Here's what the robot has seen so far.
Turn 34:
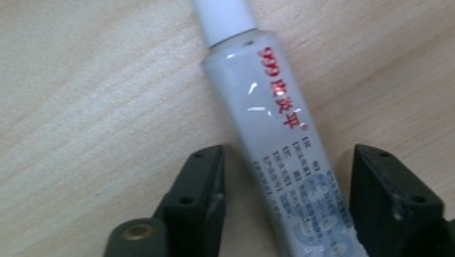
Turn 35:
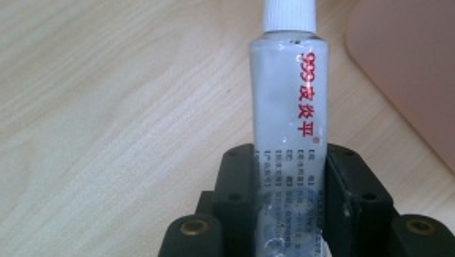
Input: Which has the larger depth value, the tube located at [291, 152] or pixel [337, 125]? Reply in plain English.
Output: Between the tube located at [291, 152] and pixel [337, 125], the one lying at greater depth is pixel [337, 125].
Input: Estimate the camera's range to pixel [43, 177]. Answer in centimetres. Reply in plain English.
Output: Looking through the camera, pixel [43, 177] is about 18 cm away.
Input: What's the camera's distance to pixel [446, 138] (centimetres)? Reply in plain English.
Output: The z-distance from the camera to pixel [446, 138] is 17 cm.
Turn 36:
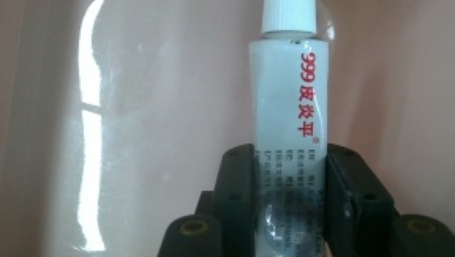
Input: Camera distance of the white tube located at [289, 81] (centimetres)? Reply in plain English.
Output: The range from the camera to the white tube located at [289, 81] is 9 cm.
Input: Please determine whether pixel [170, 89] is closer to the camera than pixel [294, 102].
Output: No.
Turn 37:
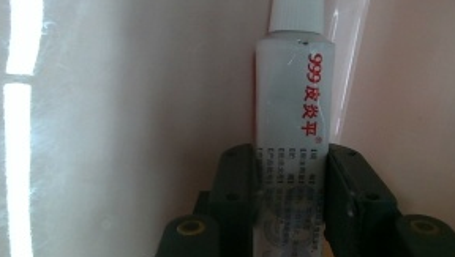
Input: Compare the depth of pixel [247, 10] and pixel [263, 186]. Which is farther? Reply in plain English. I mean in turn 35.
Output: Between pixel [247, 10] and pixel [263, 186], the one lying at greater depth is pixel [247, 10].
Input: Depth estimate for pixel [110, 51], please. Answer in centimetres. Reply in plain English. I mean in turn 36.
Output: Looking through the camera, pixel [110, 51] is about 16 cm away.
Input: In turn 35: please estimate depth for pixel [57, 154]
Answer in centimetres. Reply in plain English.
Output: The depth of pixel [57, 154] is 18 cm.
